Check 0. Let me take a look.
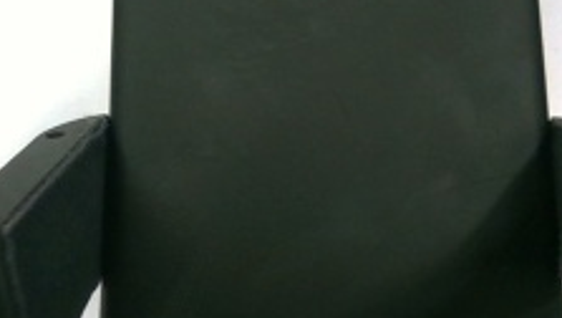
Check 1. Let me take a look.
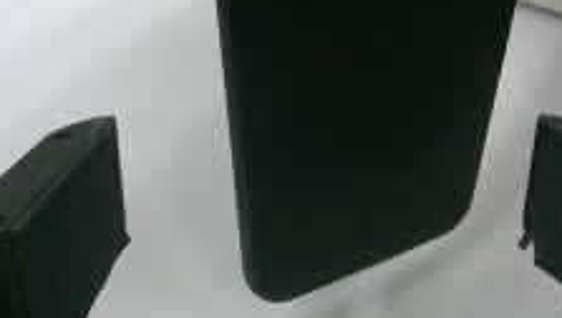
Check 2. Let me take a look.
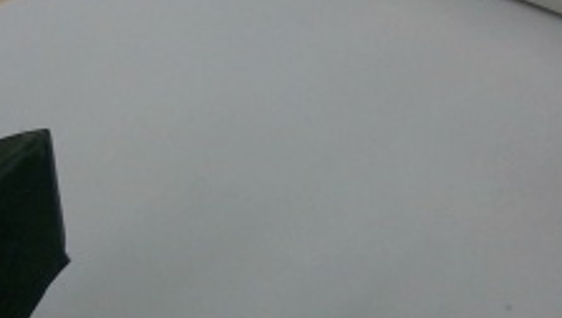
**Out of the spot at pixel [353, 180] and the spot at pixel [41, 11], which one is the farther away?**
The spot at pixel [41, 11].

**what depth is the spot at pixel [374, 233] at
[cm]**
24 cm.

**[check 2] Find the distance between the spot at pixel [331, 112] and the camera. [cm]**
29 cm.

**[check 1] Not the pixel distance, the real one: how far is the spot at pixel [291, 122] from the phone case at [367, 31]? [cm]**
3 cm.

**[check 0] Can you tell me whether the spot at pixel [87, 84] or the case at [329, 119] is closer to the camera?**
The case at [329, 119].

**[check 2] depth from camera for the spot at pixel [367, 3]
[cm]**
37 cm.

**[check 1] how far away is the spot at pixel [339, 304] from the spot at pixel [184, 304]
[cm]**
5 cm.

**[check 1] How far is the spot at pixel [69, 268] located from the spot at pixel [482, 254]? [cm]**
16 cm.

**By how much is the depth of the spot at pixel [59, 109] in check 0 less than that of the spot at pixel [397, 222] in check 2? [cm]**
5 cm.

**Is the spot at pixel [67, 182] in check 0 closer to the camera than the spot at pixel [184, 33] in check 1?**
Yes.

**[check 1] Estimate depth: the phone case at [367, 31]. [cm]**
12 cm.

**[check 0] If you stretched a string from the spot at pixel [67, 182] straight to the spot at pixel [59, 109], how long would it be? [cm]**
12 cm.

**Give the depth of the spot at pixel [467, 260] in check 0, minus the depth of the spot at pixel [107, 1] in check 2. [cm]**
-28 cm.

